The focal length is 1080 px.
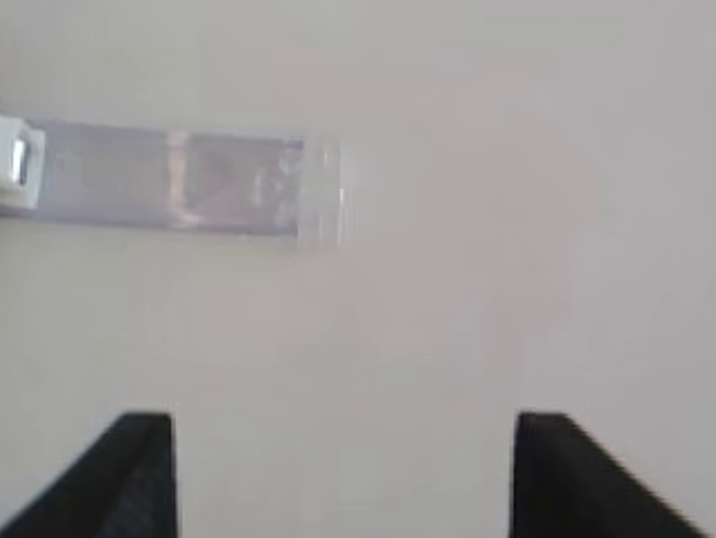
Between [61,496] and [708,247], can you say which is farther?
[708,247]

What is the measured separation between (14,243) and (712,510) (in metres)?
0.253

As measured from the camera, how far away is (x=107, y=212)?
36.9cm

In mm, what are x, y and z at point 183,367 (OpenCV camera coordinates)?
(-59, 33, 366)

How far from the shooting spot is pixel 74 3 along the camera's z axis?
0.375 meters

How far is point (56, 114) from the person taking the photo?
0.371m

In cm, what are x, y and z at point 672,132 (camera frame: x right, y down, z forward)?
(10.9, -4.8, 37.9)

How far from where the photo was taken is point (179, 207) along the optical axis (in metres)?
0.370

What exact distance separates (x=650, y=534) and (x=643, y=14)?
0.321 metres

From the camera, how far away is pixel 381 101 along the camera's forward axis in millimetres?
376

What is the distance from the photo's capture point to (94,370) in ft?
1.198

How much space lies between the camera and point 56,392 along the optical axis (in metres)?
0.364

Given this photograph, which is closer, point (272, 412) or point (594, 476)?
point (594, 476)

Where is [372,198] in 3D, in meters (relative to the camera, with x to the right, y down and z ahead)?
(0.005, -0.024, 0.373)

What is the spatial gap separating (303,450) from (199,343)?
5.1 centimetres

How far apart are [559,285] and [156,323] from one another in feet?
0.453

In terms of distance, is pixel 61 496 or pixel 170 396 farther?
pixel 170 396

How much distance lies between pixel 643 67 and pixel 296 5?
12.3 cm

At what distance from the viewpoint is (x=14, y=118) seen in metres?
0.335

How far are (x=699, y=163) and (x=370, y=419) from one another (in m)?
0.144

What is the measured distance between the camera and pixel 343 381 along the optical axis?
0.368m
